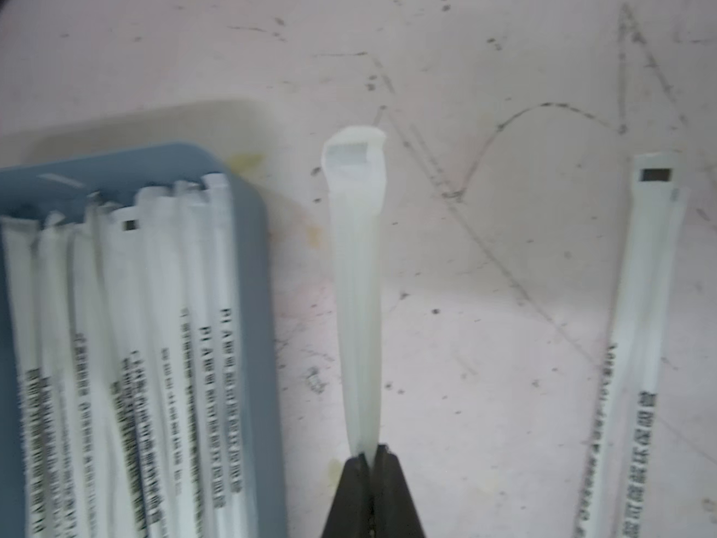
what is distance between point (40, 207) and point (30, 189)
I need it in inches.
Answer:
0.5 inches.
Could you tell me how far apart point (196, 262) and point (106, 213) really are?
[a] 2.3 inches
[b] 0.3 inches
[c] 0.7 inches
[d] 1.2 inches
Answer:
a
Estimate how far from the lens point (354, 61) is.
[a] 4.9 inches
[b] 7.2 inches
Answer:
b
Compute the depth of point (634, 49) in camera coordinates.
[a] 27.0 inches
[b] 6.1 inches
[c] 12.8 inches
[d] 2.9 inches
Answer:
b
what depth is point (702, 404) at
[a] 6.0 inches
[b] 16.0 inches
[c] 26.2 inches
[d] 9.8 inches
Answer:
a
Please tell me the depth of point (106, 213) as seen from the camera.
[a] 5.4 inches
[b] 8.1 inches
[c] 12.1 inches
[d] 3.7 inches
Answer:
b
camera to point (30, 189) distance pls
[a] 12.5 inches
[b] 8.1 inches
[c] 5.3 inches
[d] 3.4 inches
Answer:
b
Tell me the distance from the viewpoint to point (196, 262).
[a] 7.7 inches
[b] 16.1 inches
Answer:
a
